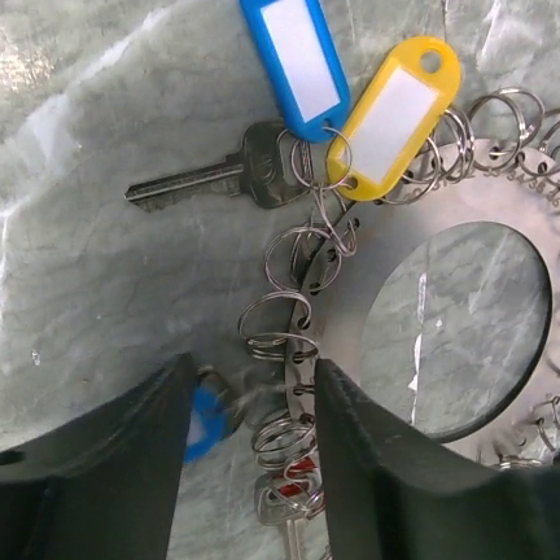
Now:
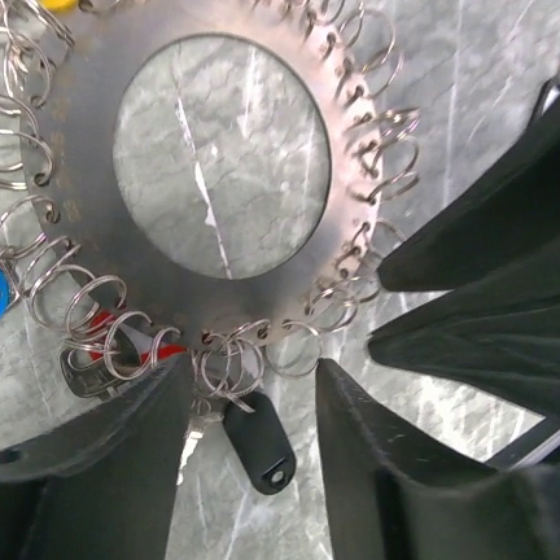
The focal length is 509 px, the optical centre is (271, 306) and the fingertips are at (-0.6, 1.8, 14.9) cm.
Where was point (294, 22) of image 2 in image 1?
[556, 209]
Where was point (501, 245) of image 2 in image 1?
out of view
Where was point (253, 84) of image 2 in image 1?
[495, 264]
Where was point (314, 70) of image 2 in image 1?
[557, 254]
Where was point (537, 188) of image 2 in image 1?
out of view
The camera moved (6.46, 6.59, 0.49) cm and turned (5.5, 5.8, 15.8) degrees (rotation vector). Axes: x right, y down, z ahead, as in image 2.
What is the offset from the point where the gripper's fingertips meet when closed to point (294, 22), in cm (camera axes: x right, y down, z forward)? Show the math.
Match in image 1: (556, 209)
Lens distortion: small
With the camera's turn undone = (556, 209) rotated by (-5.5, -5.8, -15.8) degrees = (460, 200)
Parallax in y = 200 - 22 = 178 px
Pixels from centre = 200 - 306 = -106 px
Depth = (focal length * move down - pixels from centre * move ahead) / parallax = (509 * 6.59 - (-106) * 0.49) / 178 = (3354.31 - (-51.94)) / 178 = 3406.25 / 178 = 19.1 cm
Right of the camera = (x - centre x) * depth / focal length = (294 - 271) * 19.1 / 509 = 0.9 cm
Down from the camera = (y - centre y) * depth / focal length = (22 - 306) * 19.1 / 509 = -10.7 cm
Offset = (right, down, depth) - fingertips = (0.9, -10.7, 19.1) - (-0.6, 1.8, 14.9) = (1.5, -12.5, 4.2) cm
Between the fingers? no
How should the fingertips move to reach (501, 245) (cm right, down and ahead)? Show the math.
Match in image 1: out of view, so can't triangulate
Estimated depth: about 16.1 cm
Right of the camera = (x - centre x) * depth / focal length = (501 - 271) * 16.1 / 509 = 7.3 cm
Down from the camera = (y - centre y) * depth / focal length = (245 - 306) * 16.1 / 509 = -1.9 cm
Offset = (right, down, depth) - fingertips = (7.3, -1.9, 16.1) - (-0.6, 1.8, 14.9) = (7.9, -3.7, 1.2) cm
Between the fingers? no
